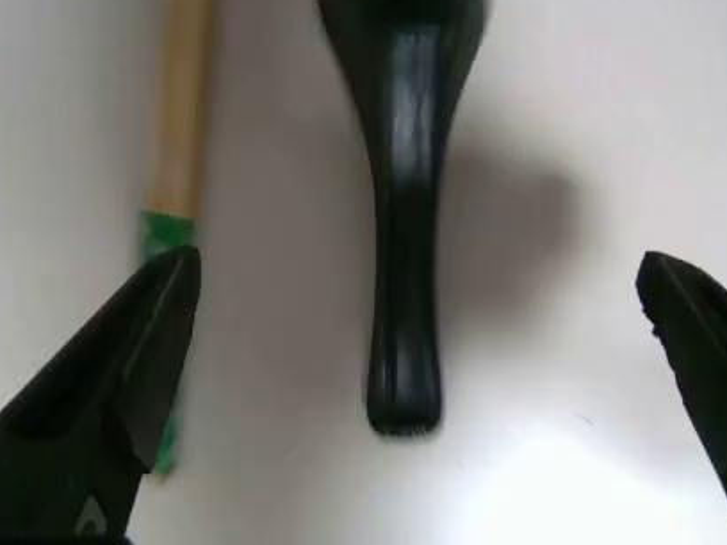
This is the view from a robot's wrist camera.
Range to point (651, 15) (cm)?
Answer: Approximately 18.0cm.
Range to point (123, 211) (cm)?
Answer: Approximately 18.1cm.
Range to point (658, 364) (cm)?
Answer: Approximately 18.8cm.
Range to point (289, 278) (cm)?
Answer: Approximately 18.2cm.
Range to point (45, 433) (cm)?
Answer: Approximately 7.9cm.
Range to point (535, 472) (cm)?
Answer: Approximately 19.1cm.
